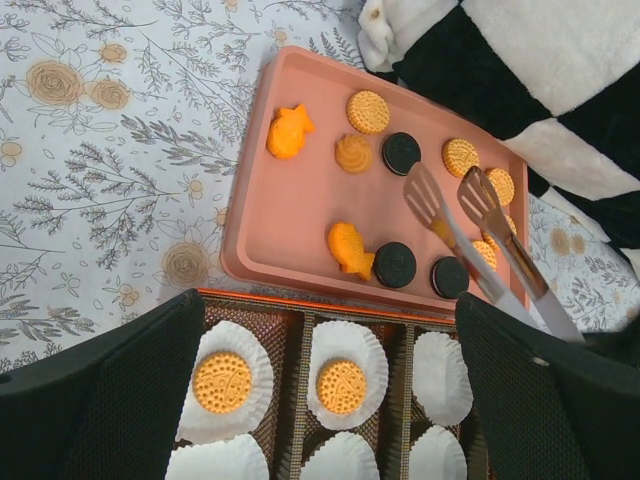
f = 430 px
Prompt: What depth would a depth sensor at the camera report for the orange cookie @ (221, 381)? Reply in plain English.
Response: About 0.354 metres.

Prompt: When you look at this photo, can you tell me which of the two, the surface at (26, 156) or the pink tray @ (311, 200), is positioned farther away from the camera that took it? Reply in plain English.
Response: The pink tray @ (311, 200), it's more distant.

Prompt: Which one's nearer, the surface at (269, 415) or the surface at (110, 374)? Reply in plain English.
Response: That's the surface at (110, 374).

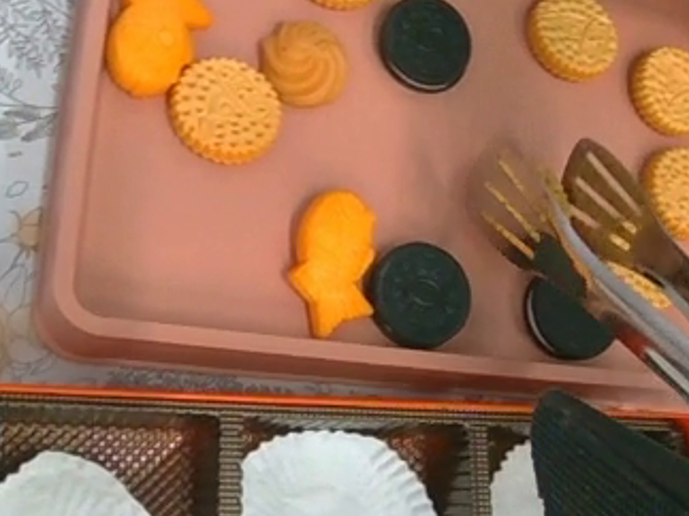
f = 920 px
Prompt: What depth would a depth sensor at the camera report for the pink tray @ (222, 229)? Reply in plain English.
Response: About 0.389 metres.

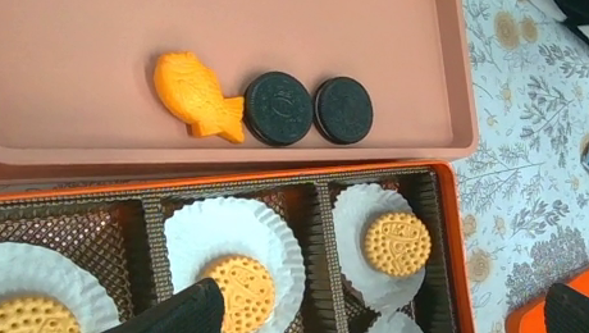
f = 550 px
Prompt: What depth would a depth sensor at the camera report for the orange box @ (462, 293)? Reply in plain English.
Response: About 0.386 metres.

